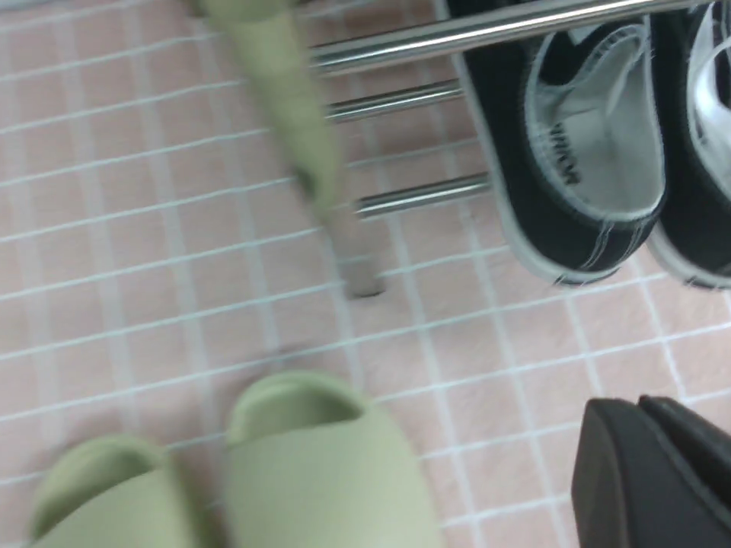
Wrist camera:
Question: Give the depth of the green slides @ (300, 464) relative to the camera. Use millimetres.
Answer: 365

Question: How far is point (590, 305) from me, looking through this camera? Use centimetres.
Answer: 43.9

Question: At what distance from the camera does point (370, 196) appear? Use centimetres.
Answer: 43.1

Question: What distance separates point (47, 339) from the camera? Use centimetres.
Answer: 45.7

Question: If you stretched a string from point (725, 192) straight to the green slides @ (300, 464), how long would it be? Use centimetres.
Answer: 24.6

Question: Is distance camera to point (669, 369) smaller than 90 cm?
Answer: Yes.

